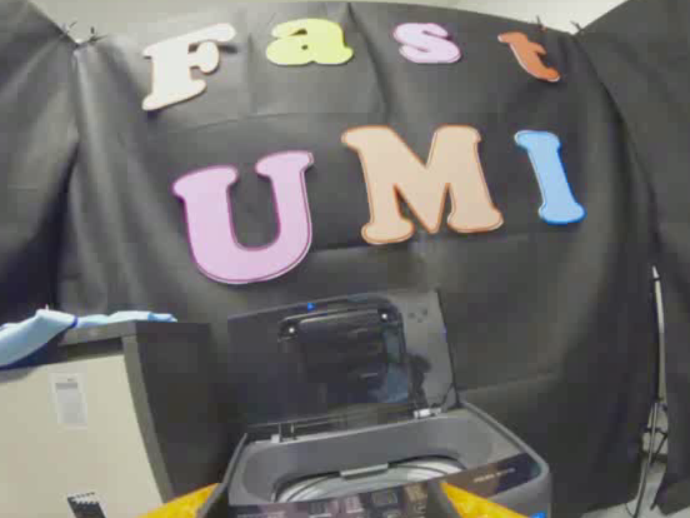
Point (x=461, y=38): more than 30 inches from the lens or not?
Yes

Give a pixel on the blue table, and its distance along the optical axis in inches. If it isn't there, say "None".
None

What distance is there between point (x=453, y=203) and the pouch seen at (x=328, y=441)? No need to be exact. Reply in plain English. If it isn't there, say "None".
None

What's the distance to the cabinet from the camera position? No need to be exact. Reply in plain English. If it isn't there, say "None".
The cabinet is at a depth of 11 inches.

How far would I have to move to get from point (x=263, y=208) to point (x=381, y=272) in a straight line? No need to be exact. Reply in plain English.
The segment joining point (x=263, y=208) and point (x=381, y=272) has a length of 12 inches.

